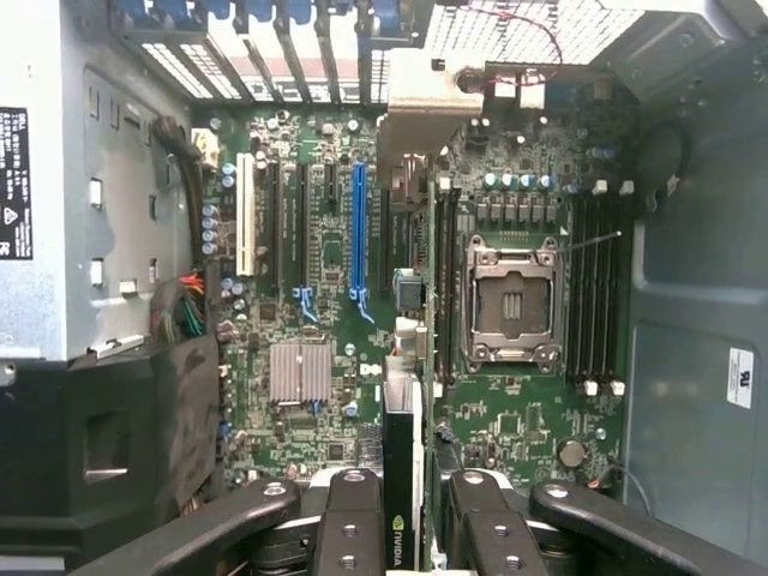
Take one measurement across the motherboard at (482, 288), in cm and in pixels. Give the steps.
True size: about 30.3 cm
Opposite edges: (221, 296), (626, 285)
Apparent size = sqrt((626 - 221)^2 + (296 - 285)^2) = 405 px
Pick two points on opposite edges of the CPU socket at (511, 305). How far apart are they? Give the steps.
True size: about 8.3 cm
Opposite edges: (511, 361), (512, 249)
Apparent size = sqrt((512 - 511)^2 + (361 - 249)^2) = 112 px
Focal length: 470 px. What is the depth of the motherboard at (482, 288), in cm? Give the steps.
Depth = focal length * true size / apparent size = 470 * 30.3 / 405 = 35.2 cm
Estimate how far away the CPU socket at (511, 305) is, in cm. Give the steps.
Depth = focal length * true size / apparent size = 470 * 8.3 / 112 = 34.8 cm
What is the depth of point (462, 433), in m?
0.361
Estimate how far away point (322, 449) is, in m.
0.360
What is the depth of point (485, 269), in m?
0.349
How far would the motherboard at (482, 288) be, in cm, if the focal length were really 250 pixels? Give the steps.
Depth = focal length * true size / apparent size = 250 * 30.3 / 405 = 18.7 cm
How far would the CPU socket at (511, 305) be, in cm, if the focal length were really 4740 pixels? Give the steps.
Depth = focal length * true size / apparent size = 4740 * 8.3 / 112 = 351.3 cm
